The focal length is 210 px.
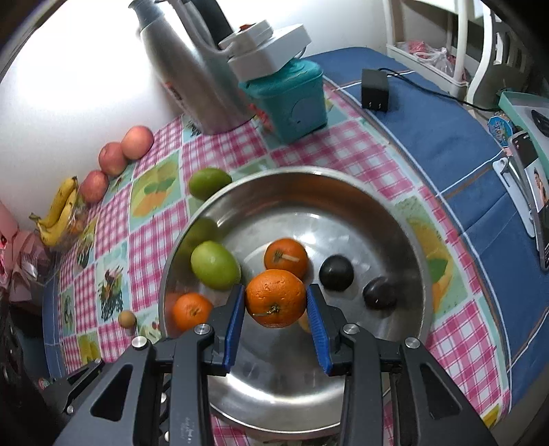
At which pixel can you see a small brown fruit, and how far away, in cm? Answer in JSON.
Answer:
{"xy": [126, 319], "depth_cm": 20.4}

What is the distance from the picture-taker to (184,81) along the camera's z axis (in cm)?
20.5

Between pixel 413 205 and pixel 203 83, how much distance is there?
292mm

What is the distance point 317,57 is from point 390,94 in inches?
8.30

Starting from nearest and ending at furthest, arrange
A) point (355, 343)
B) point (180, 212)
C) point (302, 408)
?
point (355, 343) → point (302, 408) → point (180, 212)

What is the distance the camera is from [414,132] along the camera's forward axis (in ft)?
0.653

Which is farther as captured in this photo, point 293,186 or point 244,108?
point 244,108

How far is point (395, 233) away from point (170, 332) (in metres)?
0.218

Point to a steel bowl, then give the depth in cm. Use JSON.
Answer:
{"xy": [388, 205], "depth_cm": 14.9}

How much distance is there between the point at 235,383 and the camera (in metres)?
0.159

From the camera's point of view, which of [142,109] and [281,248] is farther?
[142,109]

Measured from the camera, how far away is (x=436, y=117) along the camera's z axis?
7.73 inches

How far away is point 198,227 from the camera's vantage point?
204 mm

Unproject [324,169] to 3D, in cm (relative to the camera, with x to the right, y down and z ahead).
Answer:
(4.5, -5.9, 17.7)

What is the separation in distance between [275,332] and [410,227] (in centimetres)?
14.3

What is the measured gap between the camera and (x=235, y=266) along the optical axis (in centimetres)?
18.3

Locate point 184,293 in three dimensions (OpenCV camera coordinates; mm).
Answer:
(-91, 59, 196)

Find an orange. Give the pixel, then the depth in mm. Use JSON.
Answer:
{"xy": [275, 297], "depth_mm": 114}

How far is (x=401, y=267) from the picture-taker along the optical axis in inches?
5.64

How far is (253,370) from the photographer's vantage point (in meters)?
0.164

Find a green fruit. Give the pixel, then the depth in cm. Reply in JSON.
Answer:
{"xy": [214, 264], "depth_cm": 17.4}
